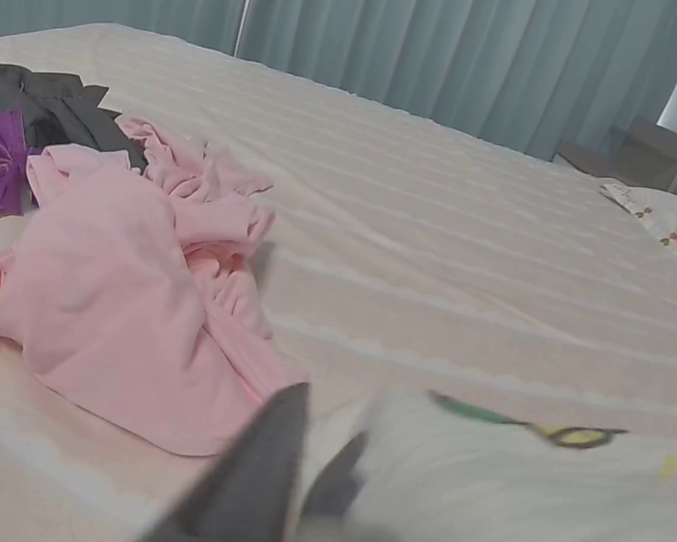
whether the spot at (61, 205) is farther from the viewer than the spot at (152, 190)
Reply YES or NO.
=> NO.
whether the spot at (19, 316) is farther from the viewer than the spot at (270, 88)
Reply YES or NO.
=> NO.
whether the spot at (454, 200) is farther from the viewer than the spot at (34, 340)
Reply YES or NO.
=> YES.
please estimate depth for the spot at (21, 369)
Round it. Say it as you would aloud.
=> Eighteen centimetres.
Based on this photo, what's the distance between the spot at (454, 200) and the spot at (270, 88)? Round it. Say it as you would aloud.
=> Fifty centimetres.
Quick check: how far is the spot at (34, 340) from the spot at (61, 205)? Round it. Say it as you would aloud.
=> Seven centimetres.
